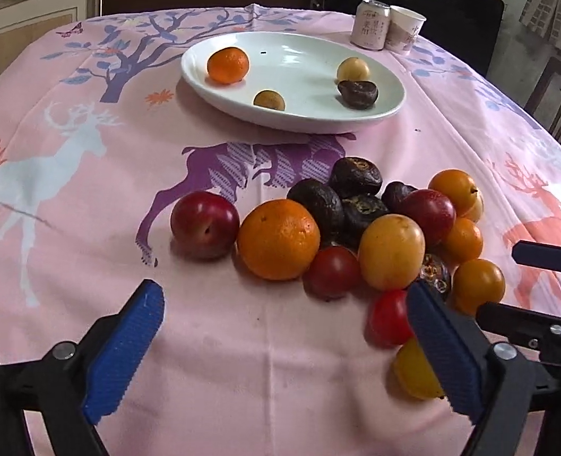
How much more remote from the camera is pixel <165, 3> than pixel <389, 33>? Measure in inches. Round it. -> 17 inches
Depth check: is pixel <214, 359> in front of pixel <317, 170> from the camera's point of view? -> yes
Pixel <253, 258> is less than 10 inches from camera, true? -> yes
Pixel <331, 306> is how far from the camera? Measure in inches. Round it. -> 7 inches
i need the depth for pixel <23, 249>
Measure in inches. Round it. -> 7 inches
